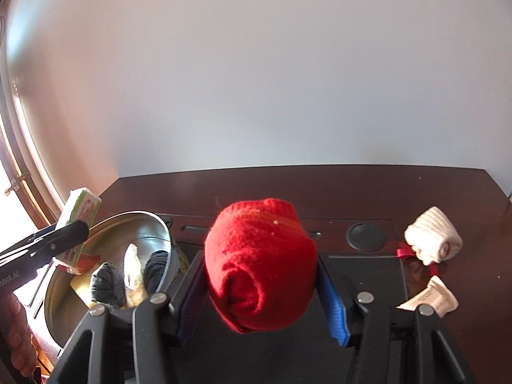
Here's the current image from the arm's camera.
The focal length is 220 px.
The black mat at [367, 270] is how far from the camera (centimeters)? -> roughly 23.9 centimeters
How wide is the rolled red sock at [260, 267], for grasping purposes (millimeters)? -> roughly 50 millimeters
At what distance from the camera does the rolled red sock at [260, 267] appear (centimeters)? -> roughly 7.9 centimeters
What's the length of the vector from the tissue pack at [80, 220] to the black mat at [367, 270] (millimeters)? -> roughly 306 millimeters
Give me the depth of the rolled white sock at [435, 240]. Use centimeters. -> roughly 19.0 centimeters
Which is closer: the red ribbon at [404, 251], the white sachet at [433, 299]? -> the white sachet
